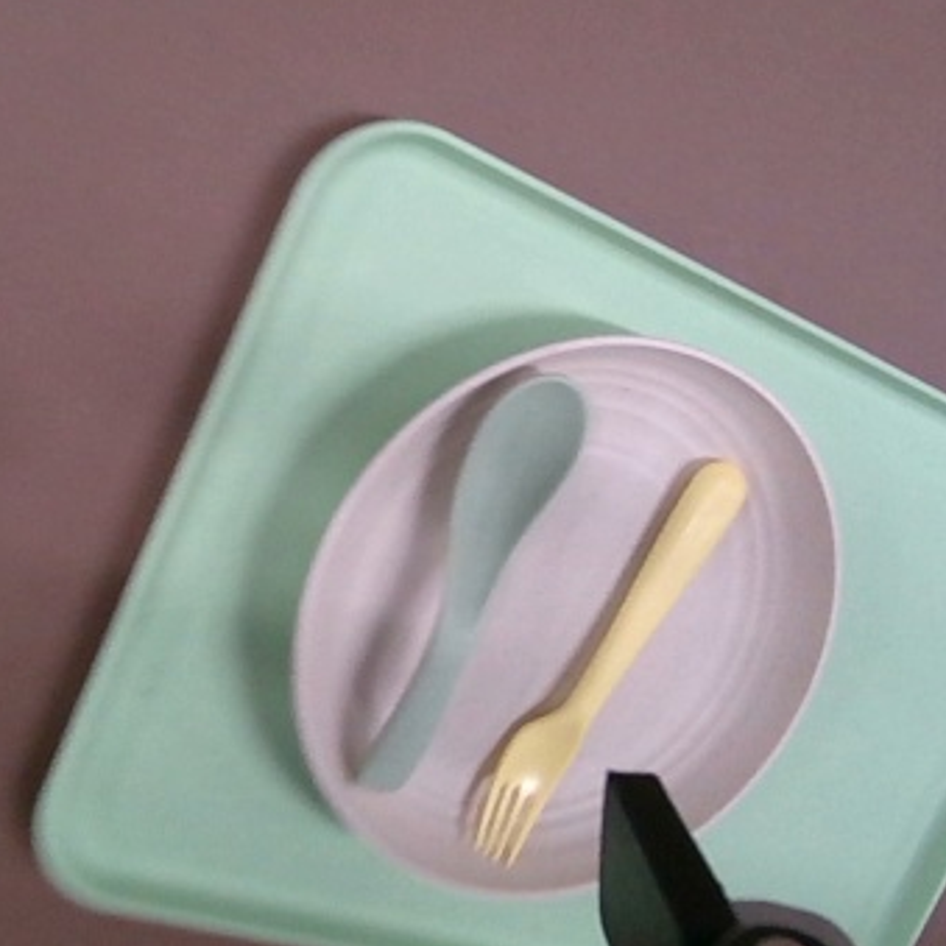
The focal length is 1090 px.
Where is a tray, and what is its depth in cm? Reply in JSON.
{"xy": [419, 263], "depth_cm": 33.3}
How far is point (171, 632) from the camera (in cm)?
33.5
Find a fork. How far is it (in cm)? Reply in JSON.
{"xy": [531, 760], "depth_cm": 36.6}
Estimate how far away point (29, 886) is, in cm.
34.3
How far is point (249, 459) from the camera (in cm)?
33.0
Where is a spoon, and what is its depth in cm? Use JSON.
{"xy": [526, 439], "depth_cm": 34.2}
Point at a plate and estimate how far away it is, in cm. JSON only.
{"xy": [699, 715], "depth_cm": 39.2}
